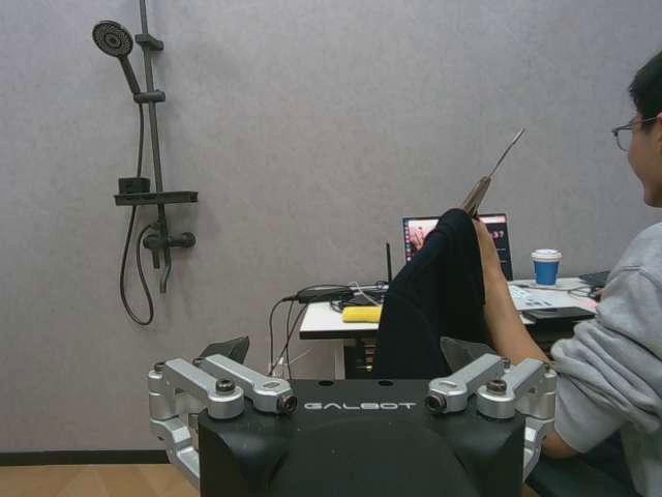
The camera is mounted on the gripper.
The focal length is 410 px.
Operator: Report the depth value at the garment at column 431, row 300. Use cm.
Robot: 52
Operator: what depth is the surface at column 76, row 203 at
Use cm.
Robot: 157
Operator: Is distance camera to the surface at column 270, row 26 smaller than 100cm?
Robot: No
